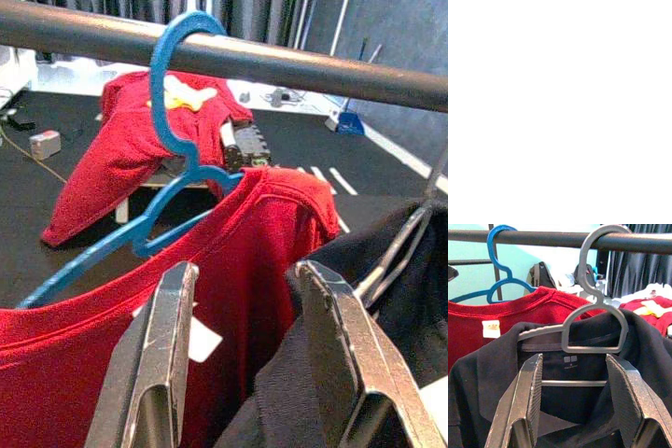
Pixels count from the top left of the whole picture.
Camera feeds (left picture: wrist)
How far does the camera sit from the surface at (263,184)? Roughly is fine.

Depth: 10 in.

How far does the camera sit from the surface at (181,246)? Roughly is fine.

Depth: 10 in.

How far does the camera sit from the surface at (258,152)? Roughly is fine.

Depth: 50 in.

